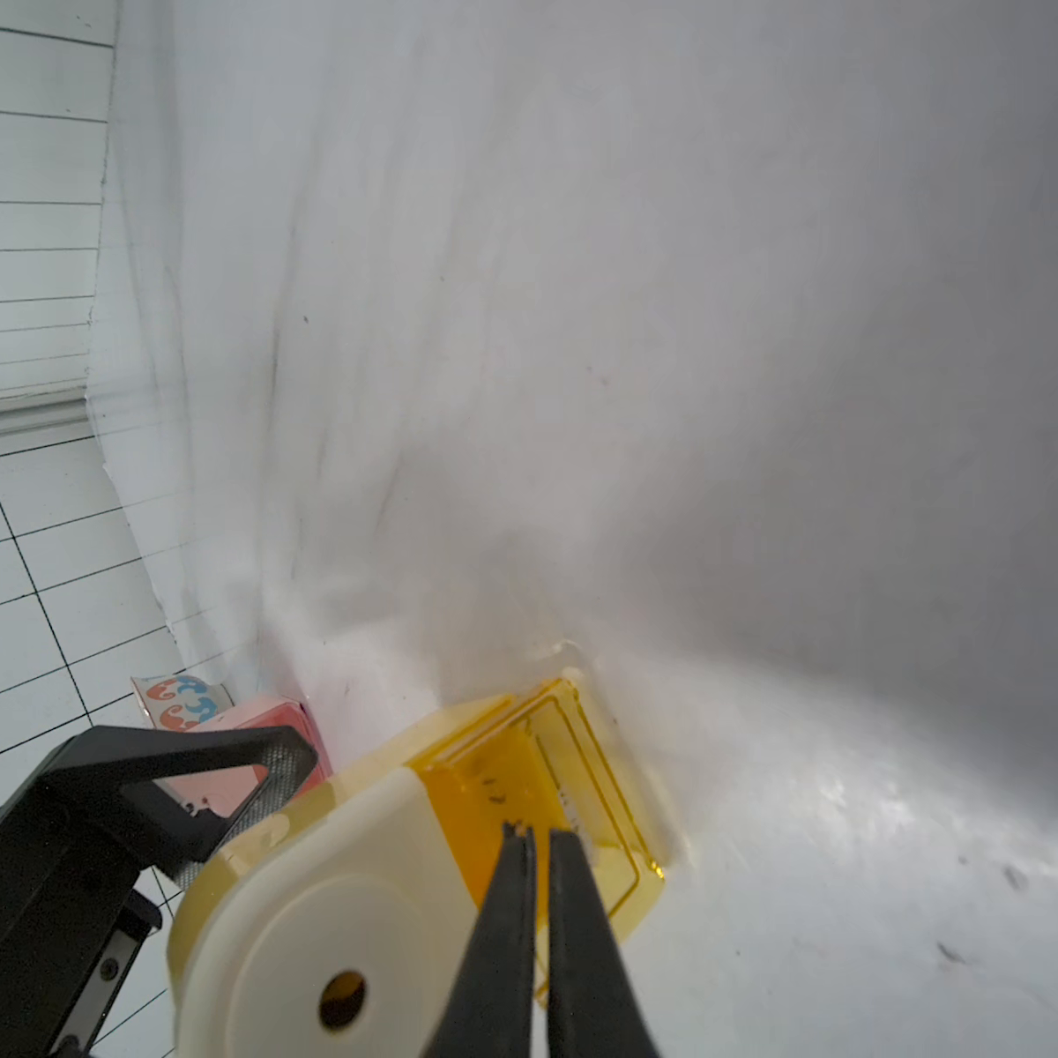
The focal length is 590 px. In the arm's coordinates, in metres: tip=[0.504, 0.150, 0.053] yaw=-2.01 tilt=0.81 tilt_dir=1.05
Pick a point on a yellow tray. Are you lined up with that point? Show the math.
Yellow tray: pixel (588, 761)
Going straight down, the gripper lands at: (672, 756)
Gap right in the image ≈ -0.017 m
Gap up in the image ≈ -0.010 m
Image right, in the arm's axes = (cos(yaw), sin(yaw)) = (cos(-2.01), sin(-2.01)) = (-0.425, -0.905)
Image up, in the arm's axes = (-sin(yaw), cos(yaw)) = (0.905, -0.425)
Move = gap right * image right + gap up * image up = -0.017 * (-0.425, -0.905) + (-0.010) * (0.905, -0.425) = (-0.002, 0.020) m
Target = tip + move = (0.504, 0.150) + (-0.002, 0.020) = (0.502, 0.170) m
Distance to move = sqrt((-0.002)^2 + 0.020^2) = 0.02010 m
Lined up (within 0.02 m)? 0.02010 >= 0.02, so no
